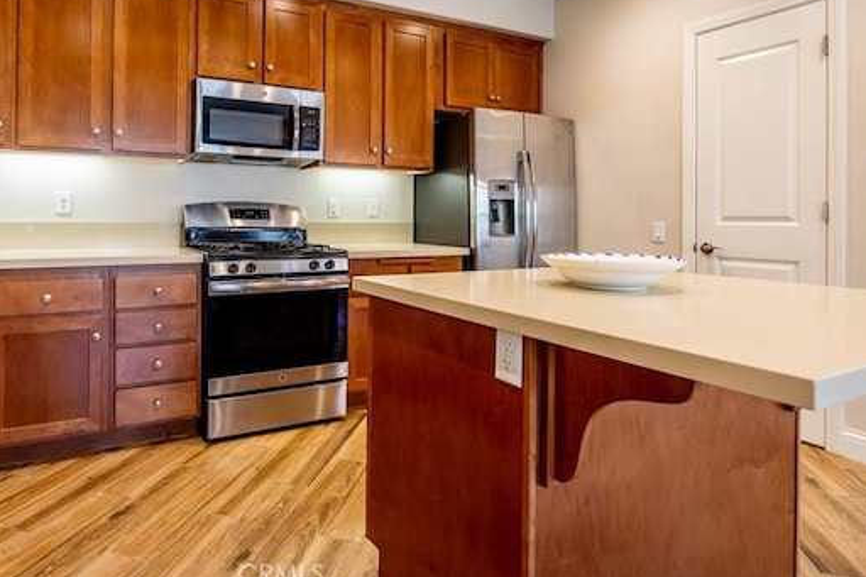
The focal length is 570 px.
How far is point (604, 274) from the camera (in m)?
1.323
